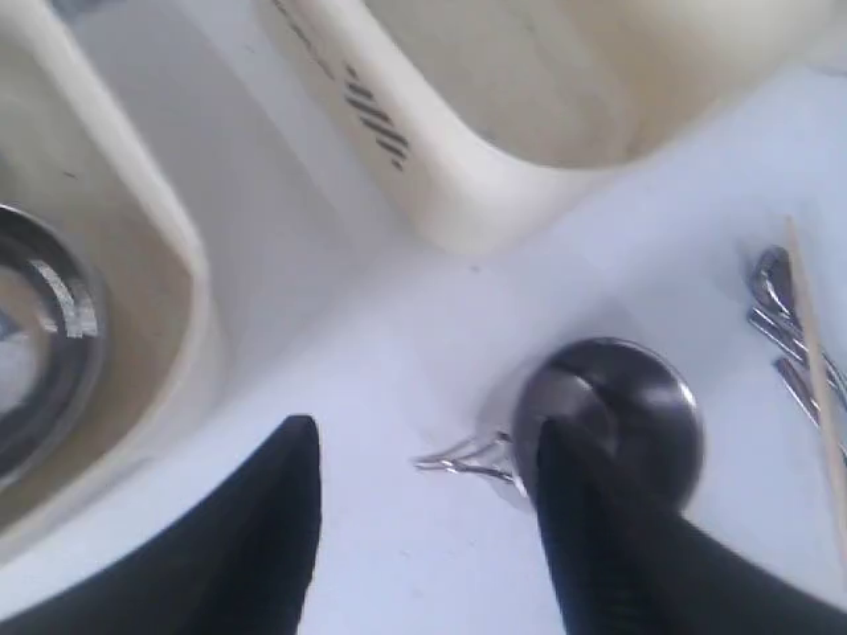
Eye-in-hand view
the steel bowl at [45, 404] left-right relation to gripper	left
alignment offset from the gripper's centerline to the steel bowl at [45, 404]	left by 6.4 inches, then down by 2.9 inches
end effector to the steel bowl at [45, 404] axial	5.7 inches
